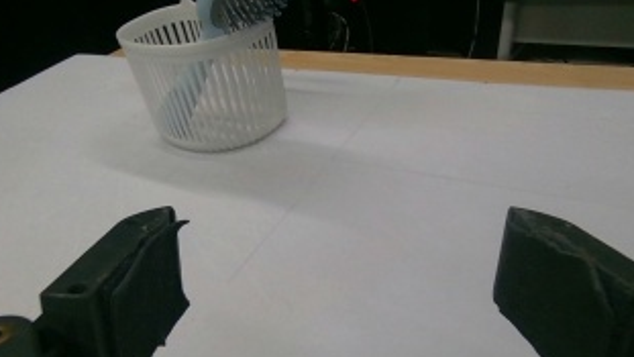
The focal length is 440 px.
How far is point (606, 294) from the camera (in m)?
0.07
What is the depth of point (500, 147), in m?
0.32
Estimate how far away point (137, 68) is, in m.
0.34
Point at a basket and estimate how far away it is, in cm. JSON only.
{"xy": [208, 90], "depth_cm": 33.4}
